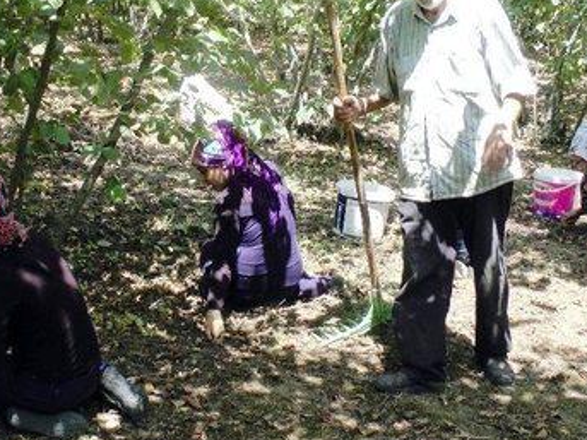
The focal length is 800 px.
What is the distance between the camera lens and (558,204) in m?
6.86

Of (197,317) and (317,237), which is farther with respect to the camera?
(317,237)

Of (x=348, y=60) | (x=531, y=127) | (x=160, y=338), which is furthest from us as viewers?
(x=531, y=127)

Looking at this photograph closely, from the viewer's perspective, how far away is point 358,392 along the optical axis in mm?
4160

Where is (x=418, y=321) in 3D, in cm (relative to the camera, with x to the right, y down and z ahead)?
(61, 50, 401)

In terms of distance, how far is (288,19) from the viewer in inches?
319

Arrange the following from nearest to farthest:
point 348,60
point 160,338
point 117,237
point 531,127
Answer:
point 160,338
point 117,237
point 348,60
point 531,127

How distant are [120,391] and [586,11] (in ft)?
23.4

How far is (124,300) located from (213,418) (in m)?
1.26

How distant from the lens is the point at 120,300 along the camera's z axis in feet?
16.0

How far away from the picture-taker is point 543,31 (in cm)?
1050

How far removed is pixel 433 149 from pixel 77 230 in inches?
111

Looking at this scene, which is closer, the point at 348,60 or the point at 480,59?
the point at 480,59

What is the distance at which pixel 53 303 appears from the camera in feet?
11.2

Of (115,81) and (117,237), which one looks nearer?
(115,81)

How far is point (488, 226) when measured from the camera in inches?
156

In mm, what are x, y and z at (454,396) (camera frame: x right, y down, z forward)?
(818, 899, 4171)

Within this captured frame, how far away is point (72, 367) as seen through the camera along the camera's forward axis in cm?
358

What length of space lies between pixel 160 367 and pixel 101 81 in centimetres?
154

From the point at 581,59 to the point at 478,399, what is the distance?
6.27 meters

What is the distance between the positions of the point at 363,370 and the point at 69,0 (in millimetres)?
2426

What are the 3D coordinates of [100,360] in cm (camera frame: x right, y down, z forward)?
(-91, 66, 376)

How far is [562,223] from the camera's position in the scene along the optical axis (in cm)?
693
